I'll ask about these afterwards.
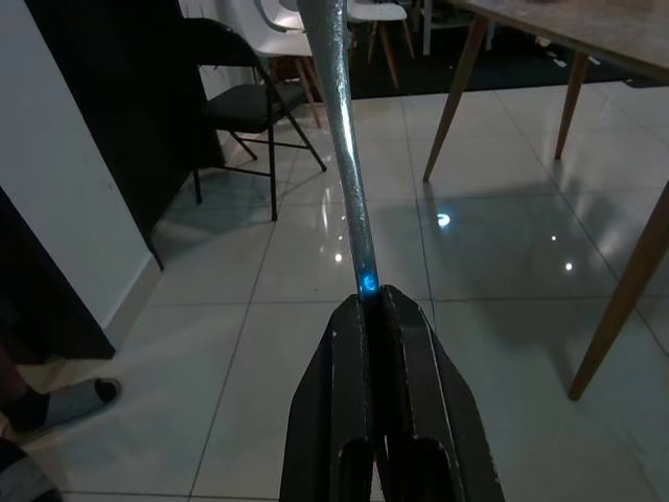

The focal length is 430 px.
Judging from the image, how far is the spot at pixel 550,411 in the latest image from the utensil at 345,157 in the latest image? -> 956 millimetres
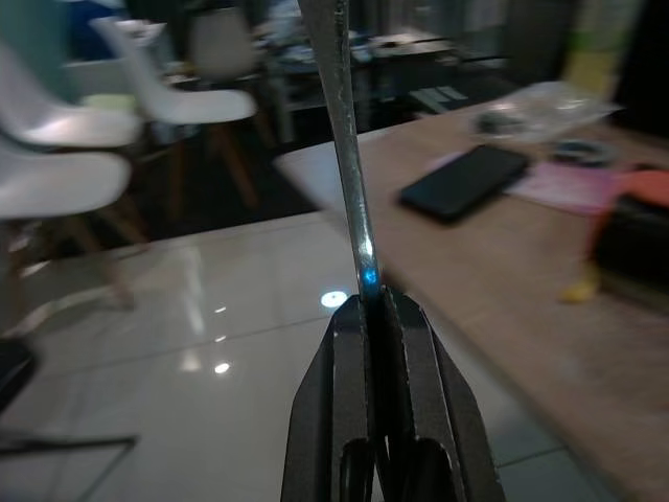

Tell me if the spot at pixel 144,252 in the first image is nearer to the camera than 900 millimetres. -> No
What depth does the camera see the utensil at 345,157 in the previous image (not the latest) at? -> 100 millimetres
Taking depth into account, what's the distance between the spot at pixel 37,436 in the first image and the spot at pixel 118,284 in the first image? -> 368 millimetres
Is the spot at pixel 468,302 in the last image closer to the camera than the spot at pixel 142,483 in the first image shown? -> Yes
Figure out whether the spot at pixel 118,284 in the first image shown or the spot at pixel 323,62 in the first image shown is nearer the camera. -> The spot at pixel 323,62 in the first image shown
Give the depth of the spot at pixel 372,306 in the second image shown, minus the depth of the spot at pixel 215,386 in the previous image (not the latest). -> -886 millimetres
